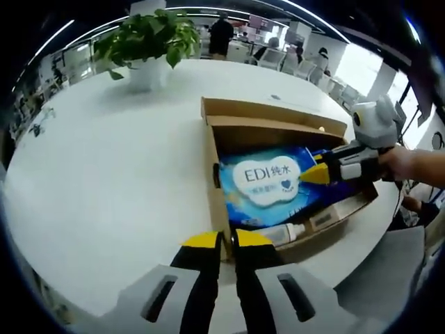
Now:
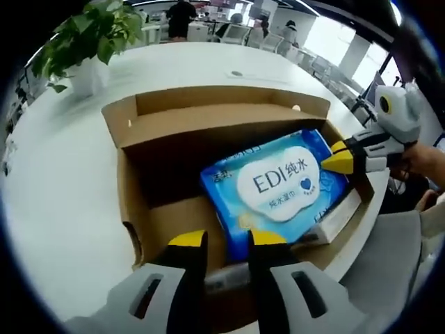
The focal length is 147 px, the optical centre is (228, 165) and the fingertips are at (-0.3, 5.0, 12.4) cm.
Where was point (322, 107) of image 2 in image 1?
[340, 128]
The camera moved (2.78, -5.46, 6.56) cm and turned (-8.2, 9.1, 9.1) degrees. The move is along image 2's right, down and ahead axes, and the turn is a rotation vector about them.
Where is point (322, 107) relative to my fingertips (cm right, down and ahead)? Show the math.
Match in image 1: (340, 128)
Lens distortion: too large to triangulate
Estimated depth ≈ 21.4 cm
Right of the camera ≈ 17.3 cm
Down from the camera ≈ -10.7 cm
From the fingertips = (right, down, depth) - fingertips = (17.3, -10.7, 21.4) - (-0.3, 5.0, 12.4) = (17.6, -15.7, 9.0) cm
If I closed now, would that point be between the fingertips? no
